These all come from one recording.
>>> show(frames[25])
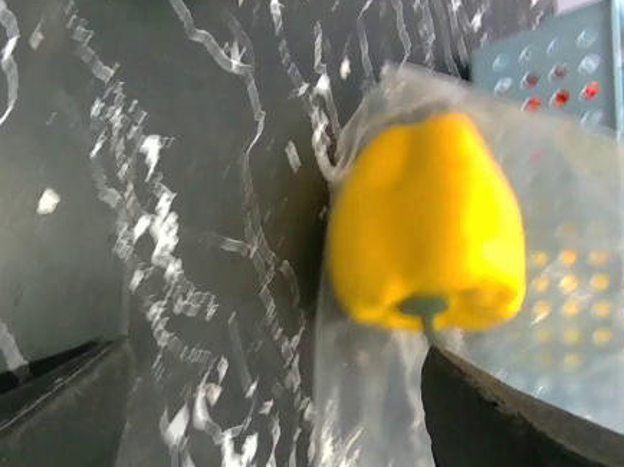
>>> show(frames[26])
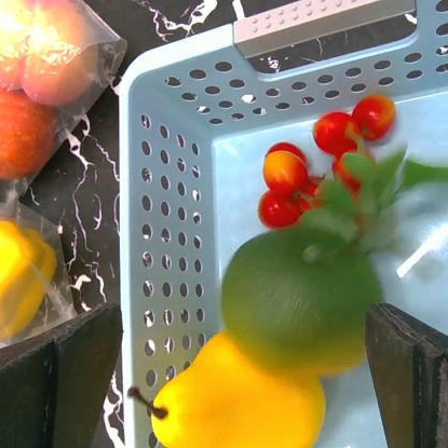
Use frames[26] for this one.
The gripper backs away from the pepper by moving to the right.
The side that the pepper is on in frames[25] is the right.
